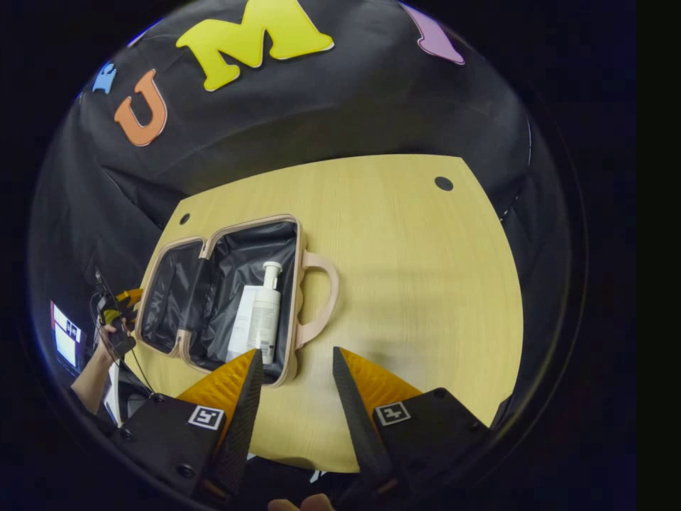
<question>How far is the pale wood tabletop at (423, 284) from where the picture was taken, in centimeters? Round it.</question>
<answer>40 centimeters</answer>
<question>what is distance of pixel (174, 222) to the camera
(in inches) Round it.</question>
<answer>27 inches</answer>
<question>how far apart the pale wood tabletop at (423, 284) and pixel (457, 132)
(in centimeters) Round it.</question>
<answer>56 centimeters</answer>
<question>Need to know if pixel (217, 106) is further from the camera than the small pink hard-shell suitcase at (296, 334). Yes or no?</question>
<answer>yes</answer>
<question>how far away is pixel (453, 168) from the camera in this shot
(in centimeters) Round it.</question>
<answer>56 centimeters</answer>
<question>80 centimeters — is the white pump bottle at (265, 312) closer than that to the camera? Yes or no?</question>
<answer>yes</answer>
